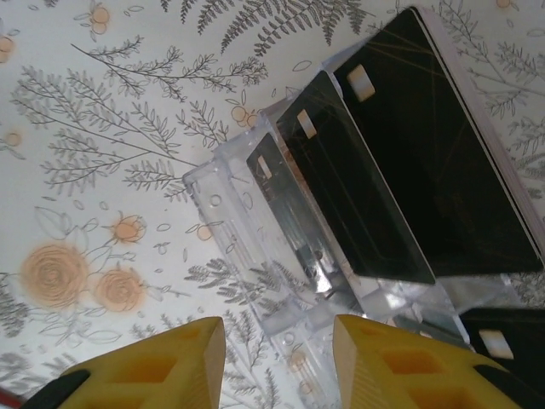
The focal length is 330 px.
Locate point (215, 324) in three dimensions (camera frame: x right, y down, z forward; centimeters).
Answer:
(-1.5, 3.0, 8.3)

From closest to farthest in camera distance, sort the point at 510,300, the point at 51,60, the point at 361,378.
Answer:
the point at 361,378
the point at 510,300
the point at 51,60

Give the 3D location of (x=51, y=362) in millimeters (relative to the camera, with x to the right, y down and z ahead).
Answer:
(-141, 100, 207)

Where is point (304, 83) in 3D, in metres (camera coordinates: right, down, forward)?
(0.019, -0.076, 0.209)

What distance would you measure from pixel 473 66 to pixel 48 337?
0.32 metres

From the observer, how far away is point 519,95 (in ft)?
0.70

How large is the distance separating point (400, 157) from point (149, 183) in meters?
0.15

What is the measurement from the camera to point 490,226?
0.10 meters

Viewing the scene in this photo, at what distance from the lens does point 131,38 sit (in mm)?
206

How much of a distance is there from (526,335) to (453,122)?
0.257 ft

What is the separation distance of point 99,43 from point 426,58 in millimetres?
196

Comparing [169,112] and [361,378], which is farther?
[169,112]

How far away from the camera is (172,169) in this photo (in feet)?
0.68

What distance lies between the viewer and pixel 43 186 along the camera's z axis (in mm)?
206

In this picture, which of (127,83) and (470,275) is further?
(127,83)

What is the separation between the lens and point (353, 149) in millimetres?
120

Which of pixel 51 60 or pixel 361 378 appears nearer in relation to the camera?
pixel 361 378

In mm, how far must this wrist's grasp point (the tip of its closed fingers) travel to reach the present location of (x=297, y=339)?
129

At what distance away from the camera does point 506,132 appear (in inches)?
8.40

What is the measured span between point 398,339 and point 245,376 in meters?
0.17

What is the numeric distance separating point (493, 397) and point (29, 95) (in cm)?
26.1

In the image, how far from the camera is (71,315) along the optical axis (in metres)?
0.21

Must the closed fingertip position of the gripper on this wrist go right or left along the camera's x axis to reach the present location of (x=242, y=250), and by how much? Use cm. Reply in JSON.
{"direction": "left", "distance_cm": 2.2}

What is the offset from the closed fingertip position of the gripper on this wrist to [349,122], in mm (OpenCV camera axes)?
(25, -64, 21)

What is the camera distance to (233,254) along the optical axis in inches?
8.25

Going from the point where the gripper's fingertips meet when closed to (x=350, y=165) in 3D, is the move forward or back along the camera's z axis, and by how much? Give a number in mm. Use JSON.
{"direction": "forward", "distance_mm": 33}

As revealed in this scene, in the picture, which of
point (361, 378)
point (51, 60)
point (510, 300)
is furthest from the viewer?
point (51, 60)
